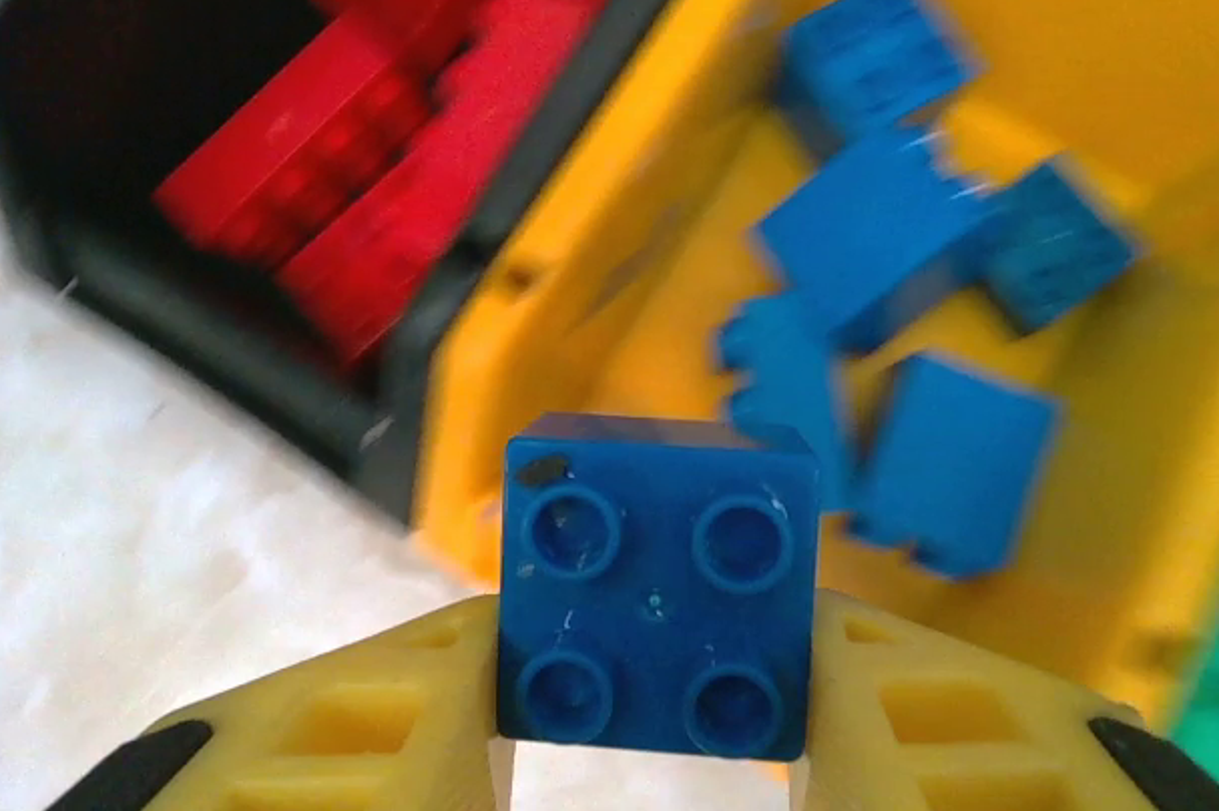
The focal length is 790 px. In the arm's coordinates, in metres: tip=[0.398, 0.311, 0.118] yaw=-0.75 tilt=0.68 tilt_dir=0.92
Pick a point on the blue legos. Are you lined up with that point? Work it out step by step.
Blue legos: at (878, 233)
Where the gripper would land if lowered vertically: (642, 638)
Gap right in the image: about 0.046 m
Gap up in the image: about 0.071 m
Image right, in the arm's axes = (cos(yaw), sin(yaw)) = (cos(-0.75), sin(-0.75)) = (0.732, -0.682)
Image up, in the arm's axes = (-sin(yaw), cos(yaw)) = (0.682, 0.732)
Move = gap right * image right + gap up * image up = 0.046 * (0.732, -0.682) + 0.071 * (0.682, 0.732) = (0.082, 0.021) m
Target = tip + move = (0.398, 0.311) + (0.082, 0.021) = (0.480, 0.332) m
Distance to move = sqrt(0.082^2 + 0.021^2) = 0.085 m
Lined up (within 0.02 m)? 0.085 >= 0.02, so no
